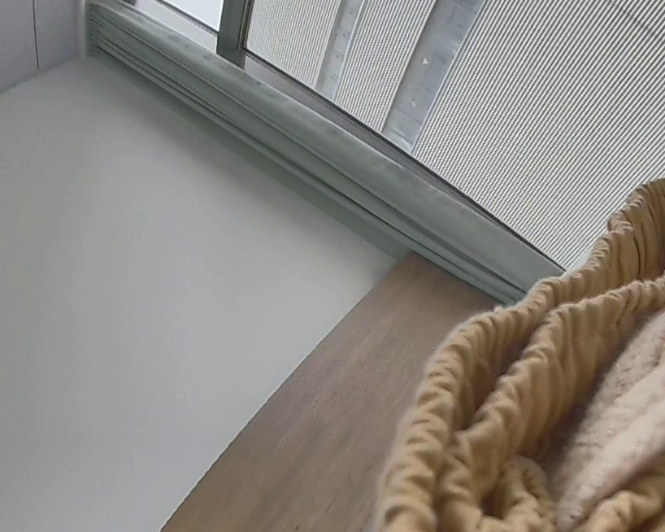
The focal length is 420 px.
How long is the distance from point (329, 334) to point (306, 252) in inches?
14.59

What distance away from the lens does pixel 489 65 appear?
1.189 m

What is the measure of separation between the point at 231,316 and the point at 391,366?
0.511m

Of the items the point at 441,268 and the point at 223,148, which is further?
the point at 223,148

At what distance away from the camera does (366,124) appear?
1613 mm

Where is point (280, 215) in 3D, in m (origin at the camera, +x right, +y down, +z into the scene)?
(-0.195, -0.183, 1.643)

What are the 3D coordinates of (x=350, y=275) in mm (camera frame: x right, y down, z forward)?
(63, 32, 1519)

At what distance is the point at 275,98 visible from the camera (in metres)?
1.562

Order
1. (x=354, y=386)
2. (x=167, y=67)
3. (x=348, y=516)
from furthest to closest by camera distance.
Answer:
(x=167, y=67)
(x=354, y=386)
(x=348, y=516)

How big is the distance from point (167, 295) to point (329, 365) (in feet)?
1.825

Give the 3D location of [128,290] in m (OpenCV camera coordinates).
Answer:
(-0.637, 0.059, 1.349)

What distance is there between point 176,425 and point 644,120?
4.917 feet

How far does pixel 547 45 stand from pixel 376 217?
2.589 feet

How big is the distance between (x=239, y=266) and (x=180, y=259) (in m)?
0.196

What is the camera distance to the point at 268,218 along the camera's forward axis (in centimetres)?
162.6

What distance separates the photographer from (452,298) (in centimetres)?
143.2

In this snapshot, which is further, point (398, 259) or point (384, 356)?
point (398, 259)

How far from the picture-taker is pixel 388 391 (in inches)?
46.10

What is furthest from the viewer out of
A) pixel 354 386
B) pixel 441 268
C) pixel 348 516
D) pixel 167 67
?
pixel 167 67

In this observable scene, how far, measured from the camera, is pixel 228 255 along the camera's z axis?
4.880 feet

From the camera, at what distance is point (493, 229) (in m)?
1.291

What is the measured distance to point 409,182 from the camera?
1.393 m

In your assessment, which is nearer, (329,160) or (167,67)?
(329,160)
